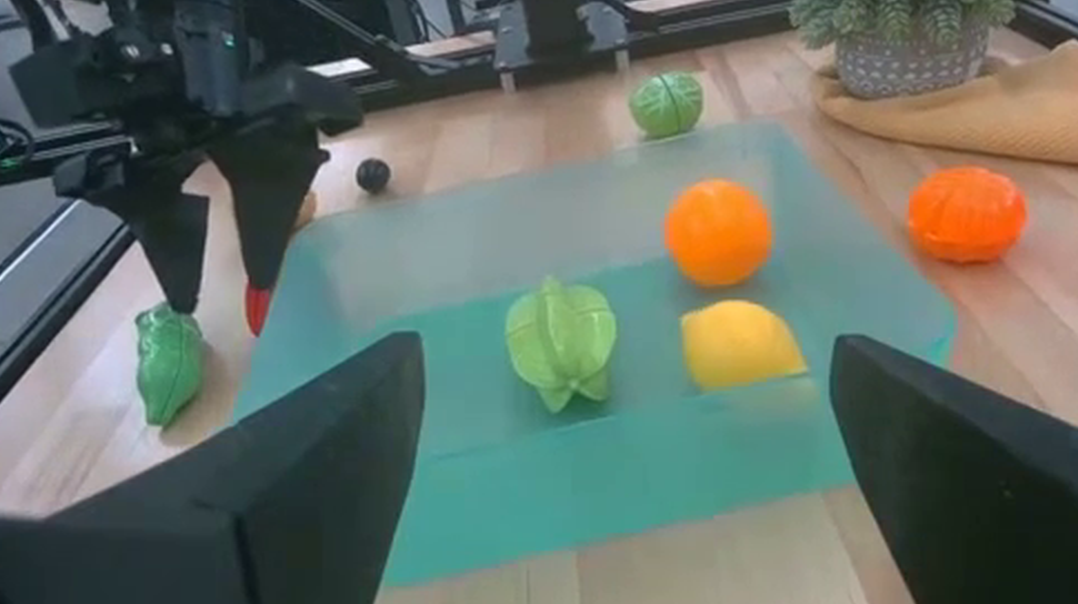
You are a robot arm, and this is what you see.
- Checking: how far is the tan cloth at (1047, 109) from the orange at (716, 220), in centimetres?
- Just about 22.6 centimetres.
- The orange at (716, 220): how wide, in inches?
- 2.0 inches or so.
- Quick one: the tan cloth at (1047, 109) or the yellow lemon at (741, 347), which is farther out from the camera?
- It's the tan cloth.
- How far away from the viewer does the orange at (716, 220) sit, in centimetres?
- Looks like 34.9 centimetres.
